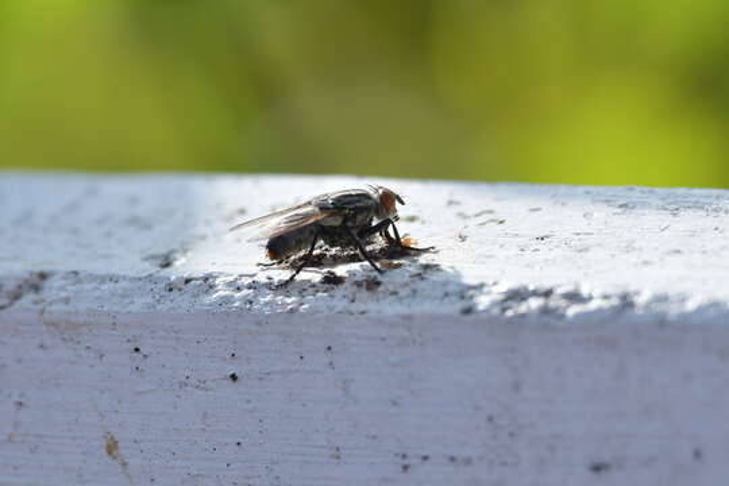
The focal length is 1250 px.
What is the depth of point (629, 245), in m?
0.06
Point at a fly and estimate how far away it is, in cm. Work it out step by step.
Location: (331, 224)
Opposite edges: (231, 230), (404, 203)
Apparent size = sqrt((404 - 231)^2 + (230 - 203)^2) = 175 px
Actual size ≈ 1.1 cm
Depth = focal length * actual size / apparent size = 1250 * 1.1 / 175 = 7.9 cm
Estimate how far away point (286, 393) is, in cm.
6.1
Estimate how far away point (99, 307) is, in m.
0.07
